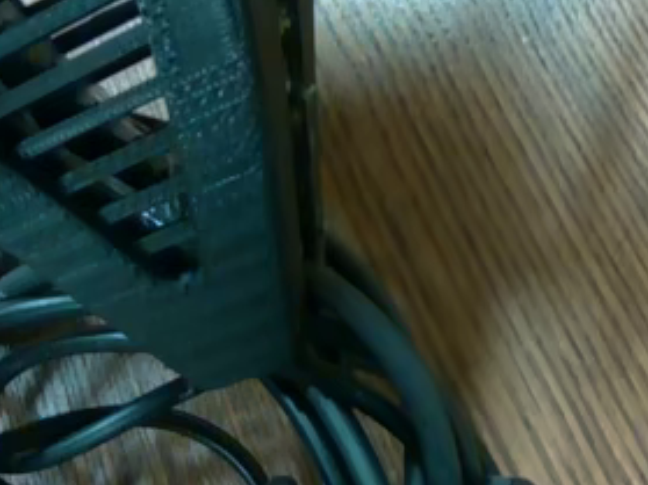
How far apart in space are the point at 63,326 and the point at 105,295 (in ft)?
0.178

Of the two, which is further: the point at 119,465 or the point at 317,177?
the point at 119,465

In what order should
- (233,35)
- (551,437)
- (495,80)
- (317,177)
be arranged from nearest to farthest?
(233,35) < (317,177) < (551,437) < (495,80)

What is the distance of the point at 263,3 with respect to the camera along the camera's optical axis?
0.070 metres

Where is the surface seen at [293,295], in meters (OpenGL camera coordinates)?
(-0.003, -0.006, -0.084)

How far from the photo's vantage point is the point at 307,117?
0.086m

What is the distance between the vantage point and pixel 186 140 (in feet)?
0.245

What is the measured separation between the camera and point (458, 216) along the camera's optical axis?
0.141m

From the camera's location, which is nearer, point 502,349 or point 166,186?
point 166,186

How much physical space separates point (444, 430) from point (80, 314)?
0.179 ft

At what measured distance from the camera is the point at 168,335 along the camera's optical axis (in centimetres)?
8.7

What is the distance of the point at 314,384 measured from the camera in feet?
0.347

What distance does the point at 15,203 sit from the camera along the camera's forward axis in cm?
8.1

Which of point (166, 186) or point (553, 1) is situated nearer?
point (166, 186)

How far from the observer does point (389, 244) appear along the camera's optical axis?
0.465 feet

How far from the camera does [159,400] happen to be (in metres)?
0.123

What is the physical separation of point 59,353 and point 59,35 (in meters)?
0.064

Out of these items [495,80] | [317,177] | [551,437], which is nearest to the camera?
[317,177]

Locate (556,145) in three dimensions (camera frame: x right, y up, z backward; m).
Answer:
(0.045, 0.019, -0.142)

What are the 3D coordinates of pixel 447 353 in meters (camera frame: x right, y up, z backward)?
(0.022, -0.020, -0.133)

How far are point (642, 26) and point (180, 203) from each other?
0.110 m

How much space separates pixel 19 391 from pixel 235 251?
84mm

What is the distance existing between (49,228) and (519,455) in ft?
0.278
